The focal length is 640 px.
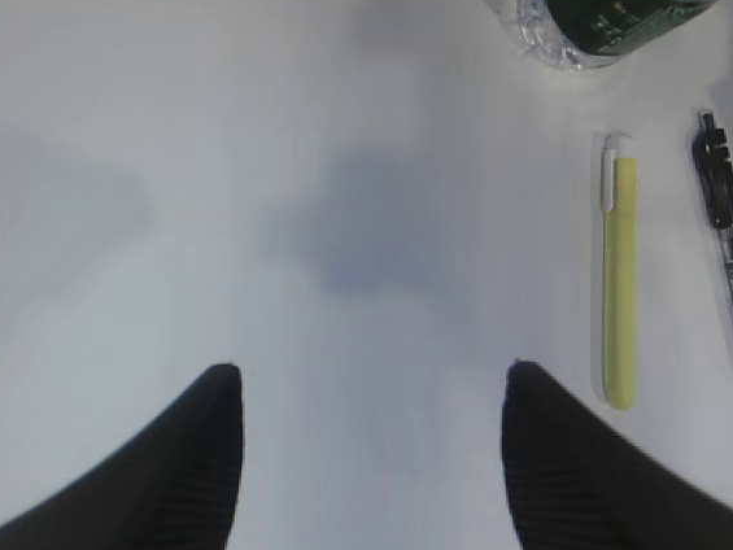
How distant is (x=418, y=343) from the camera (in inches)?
11.17

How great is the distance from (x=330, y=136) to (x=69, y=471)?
0.554 ft

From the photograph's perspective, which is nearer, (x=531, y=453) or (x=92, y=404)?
(x=531, y=453)

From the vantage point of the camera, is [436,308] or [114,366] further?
[436,308]

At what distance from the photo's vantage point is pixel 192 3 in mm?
266

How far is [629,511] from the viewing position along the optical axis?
0.243 ft

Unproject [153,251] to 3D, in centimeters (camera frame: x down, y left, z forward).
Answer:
(-1.0, 8.6, 25.8)

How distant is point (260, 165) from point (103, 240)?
70 millimetres

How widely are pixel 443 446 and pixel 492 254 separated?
88 millimetres

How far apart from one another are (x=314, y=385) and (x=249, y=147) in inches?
4.13

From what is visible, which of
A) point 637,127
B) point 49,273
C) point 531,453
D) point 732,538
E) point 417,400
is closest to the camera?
point 732,538

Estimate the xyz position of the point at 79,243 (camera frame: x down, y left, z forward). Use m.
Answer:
(-0.013, 0.112, 0.251)

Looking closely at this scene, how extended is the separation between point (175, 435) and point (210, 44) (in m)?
0.216

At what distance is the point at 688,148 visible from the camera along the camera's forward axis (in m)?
0.325

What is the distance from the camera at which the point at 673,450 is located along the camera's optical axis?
0.314 m

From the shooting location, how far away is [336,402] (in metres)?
0.273

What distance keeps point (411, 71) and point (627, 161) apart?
0.111 metres

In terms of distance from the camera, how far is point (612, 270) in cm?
30.4

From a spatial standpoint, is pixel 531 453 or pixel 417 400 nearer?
pixel 531 453

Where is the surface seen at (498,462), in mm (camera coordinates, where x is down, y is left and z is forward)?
(83, -59, 290)

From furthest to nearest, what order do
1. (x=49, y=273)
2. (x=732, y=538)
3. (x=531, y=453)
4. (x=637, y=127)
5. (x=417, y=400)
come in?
(x=637, y=127) → (x=417, y=400) → (x=49, y=273) → (x=531, y=453) → (x=732, y=538)

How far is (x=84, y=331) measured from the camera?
250 millimetres

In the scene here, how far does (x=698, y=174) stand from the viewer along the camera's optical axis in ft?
1.067
